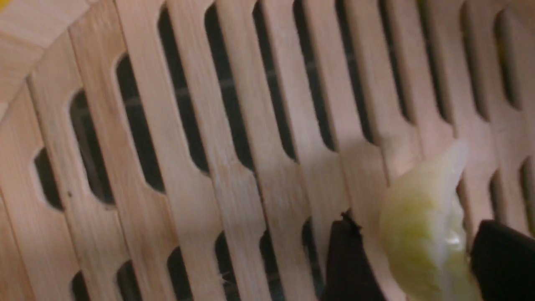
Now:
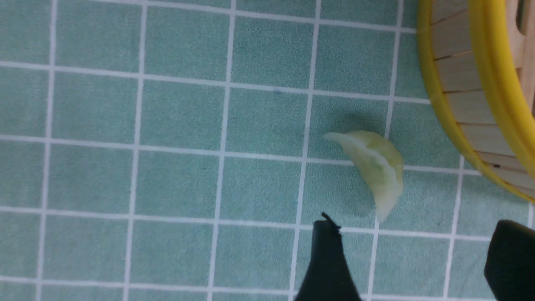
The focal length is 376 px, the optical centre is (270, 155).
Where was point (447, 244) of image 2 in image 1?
out of view
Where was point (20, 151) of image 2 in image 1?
out of view
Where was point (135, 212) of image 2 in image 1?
out of view
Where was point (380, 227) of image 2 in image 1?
out of view
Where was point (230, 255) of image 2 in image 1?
out of view
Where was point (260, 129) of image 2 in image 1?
out of view
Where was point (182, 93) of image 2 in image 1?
out of view
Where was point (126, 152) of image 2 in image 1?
out of view
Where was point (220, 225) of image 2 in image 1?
out of view
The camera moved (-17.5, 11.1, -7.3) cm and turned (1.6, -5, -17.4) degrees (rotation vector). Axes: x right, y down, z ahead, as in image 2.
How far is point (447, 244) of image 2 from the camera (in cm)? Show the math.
Match in image 1: out of view, so can't triangulate
Depth ≈ 23.8 cm
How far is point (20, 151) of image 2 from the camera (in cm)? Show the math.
Match in image 1: out of view, so can't triangulate
Depth ≈ 20.2 cm
